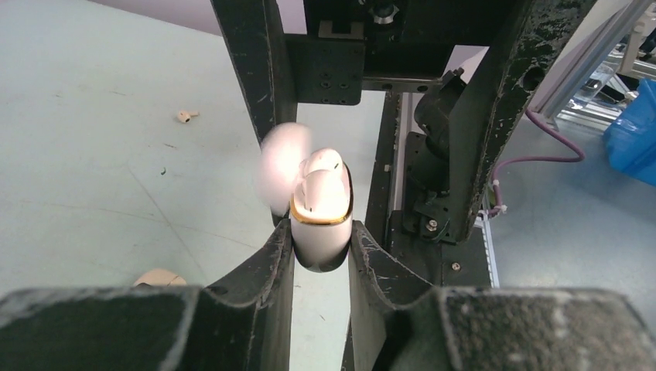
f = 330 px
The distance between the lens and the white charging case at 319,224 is 11.0 cm.
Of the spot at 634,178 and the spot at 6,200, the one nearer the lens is the spot at 6,200.
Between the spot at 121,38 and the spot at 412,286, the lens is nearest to the spot at 412,286.
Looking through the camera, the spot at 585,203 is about 50.3 cm away.
